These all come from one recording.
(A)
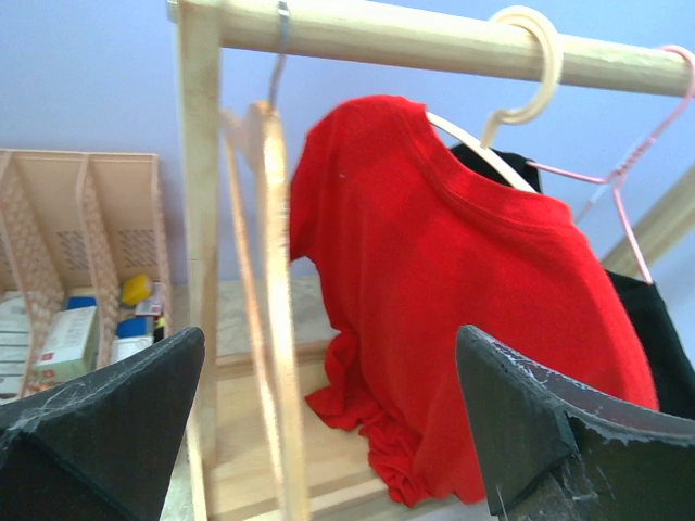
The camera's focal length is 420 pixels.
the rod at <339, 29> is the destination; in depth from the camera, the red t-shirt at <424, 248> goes closer
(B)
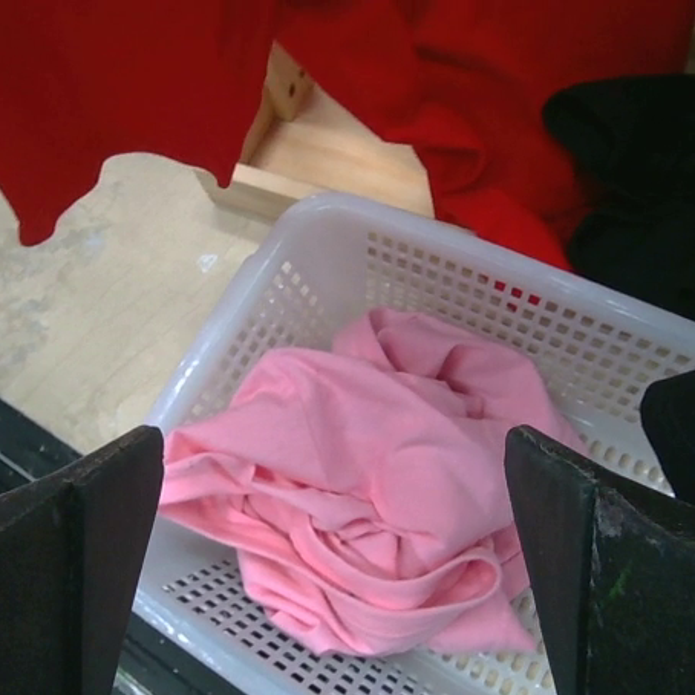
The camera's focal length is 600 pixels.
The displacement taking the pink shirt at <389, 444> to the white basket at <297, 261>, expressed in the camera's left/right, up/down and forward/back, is 0.054 m to the left, 0.111 m up and 0.035 m forward.
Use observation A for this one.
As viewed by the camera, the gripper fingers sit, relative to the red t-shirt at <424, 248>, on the left.
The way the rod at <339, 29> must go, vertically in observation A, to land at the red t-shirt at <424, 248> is down.
